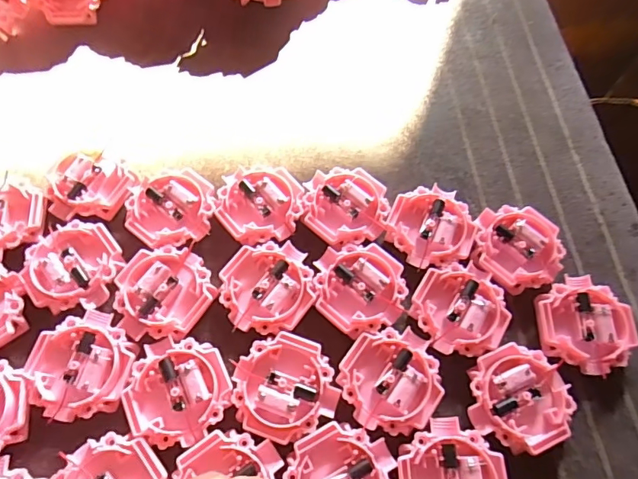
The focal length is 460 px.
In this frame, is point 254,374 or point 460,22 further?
point 460,22

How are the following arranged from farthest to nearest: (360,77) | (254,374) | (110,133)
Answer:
1. (360,77)
2. (110,133)
3. (254,374)

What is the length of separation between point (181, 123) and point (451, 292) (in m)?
0.214

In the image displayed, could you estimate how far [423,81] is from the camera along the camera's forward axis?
13.72 inches

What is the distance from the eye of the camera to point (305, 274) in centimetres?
26.9

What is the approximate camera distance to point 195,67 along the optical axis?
0.348 m

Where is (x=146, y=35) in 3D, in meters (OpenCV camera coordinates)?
(-0.134, -0.158, 0.361)

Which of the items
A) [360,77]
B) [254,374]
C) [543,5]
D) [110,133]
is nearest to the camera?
[254,374]

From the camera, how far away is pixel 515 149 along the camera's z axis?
0.326 m

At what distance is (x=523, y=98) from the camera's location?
0.345 m

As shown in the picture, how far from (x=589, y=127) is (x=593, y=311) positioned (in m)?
0.148

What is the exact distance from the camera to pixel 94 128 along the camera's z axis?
31.9cm

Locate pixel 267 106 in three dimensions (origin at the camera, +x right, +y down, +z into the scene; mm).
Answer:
(-37, -96, 336)

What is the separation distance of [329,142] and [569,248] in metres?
0.172

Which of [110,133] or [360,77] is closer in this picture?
[110,133]

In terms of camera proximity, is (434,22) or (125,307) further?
(434,22)

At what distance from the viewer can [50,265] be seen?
0.262 meters

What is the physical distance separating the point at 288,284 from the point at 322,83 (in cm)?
16.6

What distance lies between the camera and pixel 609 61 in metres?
0.985

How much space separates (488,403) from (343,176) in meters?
0.154

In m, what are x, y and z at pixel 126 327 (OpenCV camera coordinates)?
(-0.105, 0.048, 0.253)

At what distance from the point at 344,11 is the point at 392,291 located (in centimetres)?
24.4

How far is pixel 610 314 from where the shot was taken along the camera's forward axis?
0.864 feet
